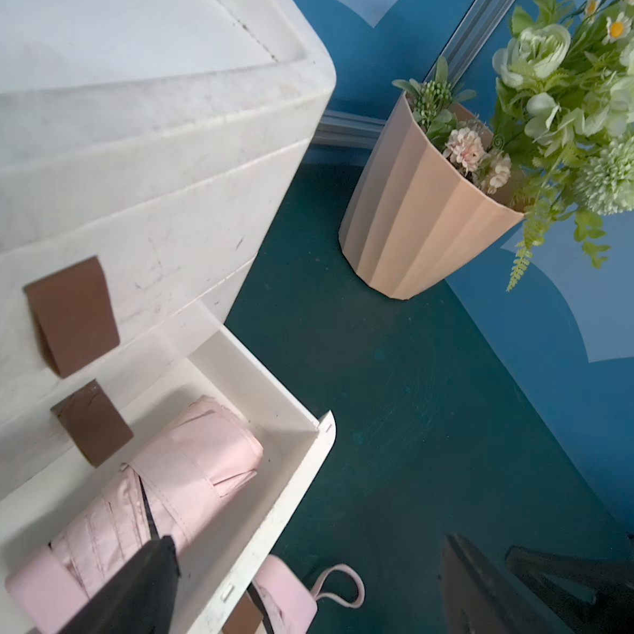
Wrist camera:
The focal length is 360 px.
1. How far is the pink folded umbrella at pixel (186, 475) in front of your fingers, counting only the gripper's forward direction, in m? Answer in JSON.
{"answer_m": 0.100}
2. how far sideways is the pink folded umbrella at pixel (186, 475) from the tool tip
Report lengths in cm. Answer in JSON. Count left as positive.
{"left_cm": 7.7}
